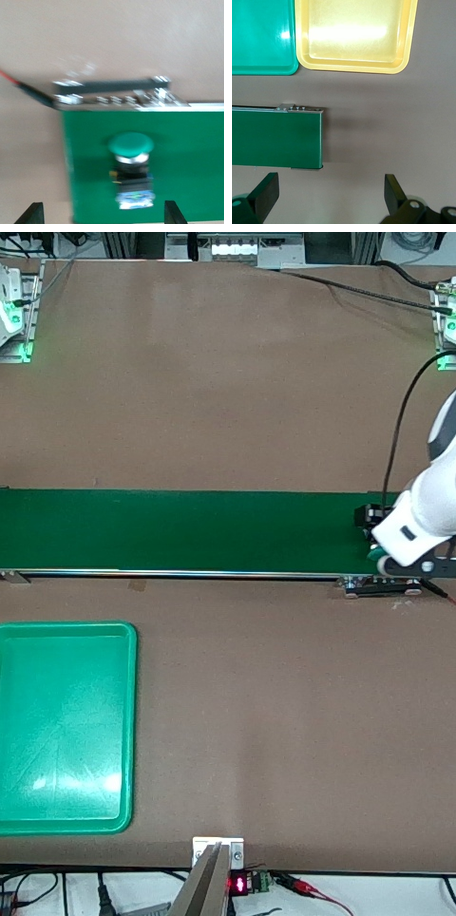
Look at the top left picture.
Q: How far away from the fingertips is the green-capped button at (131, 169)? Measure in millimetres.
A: 64 mm.
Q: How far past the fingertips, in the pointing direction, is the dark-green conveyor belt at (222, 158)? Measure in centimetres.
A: 6.6 cm.
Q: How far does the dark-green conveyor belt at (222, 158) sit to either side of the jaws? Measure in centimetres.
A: Right: 12.7 cm.
